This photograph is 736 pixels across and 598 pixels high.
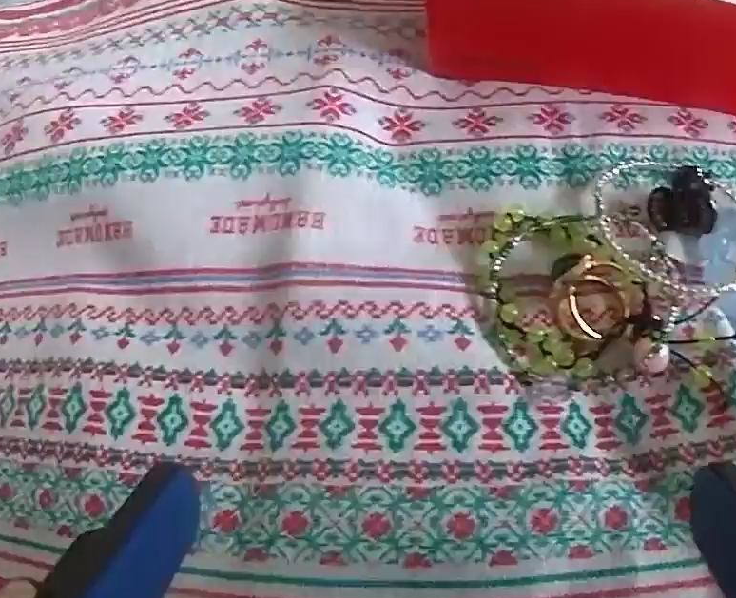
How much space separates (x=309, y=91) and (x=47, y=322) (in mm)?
132

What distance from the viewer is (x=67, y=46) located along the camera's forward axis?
0.826 feet

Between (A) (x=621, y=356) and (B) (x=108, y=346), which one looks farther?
(B) (x=108, y=346)

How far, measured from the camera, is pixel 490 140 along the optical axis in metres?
0.206

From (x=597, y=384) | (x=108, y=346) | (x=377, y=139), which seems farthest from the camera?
(x=377, y=139)

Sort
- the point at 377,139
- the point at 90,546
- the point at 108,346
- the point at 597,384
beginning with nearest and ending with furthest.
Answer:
the point at 90,546 → the point at 597,384 → the point at 108,346 → the point at 377,139

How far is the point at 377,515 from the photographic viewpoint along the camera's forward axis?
0.493ft

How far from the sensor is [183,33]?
0.782 feet

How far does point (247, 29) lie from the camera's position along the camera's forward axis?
0.230 m

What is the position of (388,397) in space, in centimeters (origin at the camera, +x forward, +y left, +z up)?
(17.1, -0.6, -2.9)

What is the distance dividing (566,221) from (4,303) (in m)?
0.216

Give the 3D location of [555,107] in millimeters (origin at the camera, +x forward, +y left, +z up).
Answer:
(212, -72, 75)

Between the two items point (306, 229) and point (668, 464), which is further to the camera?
point (306, 229)

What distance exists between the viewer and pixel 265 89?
0.219 meters

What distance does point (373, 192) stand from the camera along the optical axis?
0.198m

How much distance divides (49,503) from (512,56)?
0.762 ft

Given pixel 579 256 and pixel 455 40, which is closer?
pixel 579 256

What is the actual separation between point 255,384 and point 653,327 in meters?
0.123

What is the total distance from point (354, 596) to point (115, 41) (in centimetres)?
25.5

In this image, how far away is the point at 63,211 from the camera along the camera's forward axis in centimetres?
20.7

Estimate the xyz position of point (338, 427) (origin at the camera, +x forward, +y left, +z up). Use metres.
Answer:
(0.168, 0.009, -0.037)

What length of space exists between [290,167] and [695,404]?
0.503ft

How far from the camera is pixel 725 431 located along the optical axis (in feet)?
0.479
